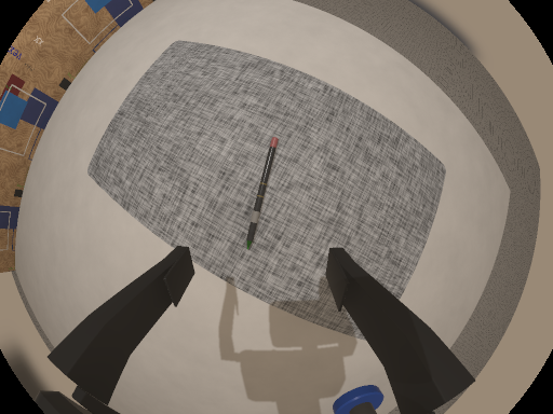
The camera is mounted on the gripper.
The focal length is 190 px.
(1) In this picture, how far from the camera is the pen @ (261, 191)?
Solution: 8 inches
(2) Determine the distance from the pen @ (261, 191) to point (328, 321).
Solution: 7 inches
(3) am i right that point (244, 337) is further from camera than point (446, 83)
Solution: no
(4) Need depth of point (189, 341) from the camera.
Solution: 8 inches
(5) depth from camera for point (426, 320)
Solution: 8 inches
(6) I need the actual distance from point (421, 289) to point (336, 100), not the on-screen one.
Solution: 12 inches
